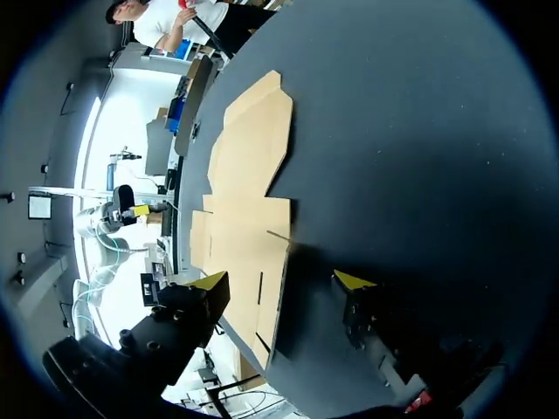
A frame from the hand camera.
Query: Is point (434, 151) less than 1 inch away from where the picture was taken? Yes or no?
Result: No.
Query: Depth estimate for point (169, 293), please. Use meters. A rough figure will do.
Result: 0.07 meters.
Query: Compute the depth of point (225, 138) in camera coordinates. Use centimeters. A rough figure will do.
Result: 32 centimeters.
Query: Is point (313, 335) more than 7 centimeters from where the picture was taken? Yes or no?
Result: Yes.
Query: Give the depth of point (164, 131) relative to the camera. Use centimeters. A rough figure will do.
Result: 246 centimeters.
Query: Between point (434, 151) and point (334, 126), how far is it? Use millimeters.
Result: 80 millimeters.
